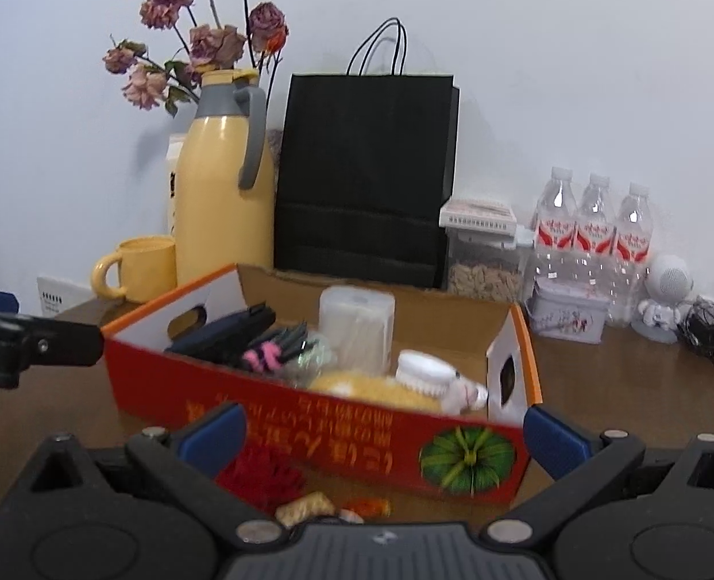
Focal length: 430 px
What's the as-the-crow-flies distance from pixel (115, 153) to pixel (663, 3) in mm?
approximately 1155 mm
What depth does the camera see pixel (178, 42) at in mm?
approximately 736 mm
Tell me if the orange scrap at (368, 507) is nearer to the camera than 400 mm. Return a boolean.
true
Estimate how far from the lens pixel (663, 3) is. Measure in mm.
approximately 441 mm
Which has the lower depth value, pixel (115, 153) or pixel (622, 313)?
pixel (622, 313)
Any idea how far the orange scrap at (368, 507) is from pixel (649, 289) in mm?
approximately 557 mm
Tell me the distance from the camera to pixel (118, 260). Measure in mm.
approximately 528 mm
How far is pixel (649, 289) from where the picture was taken in mm?
approximately 544 mm
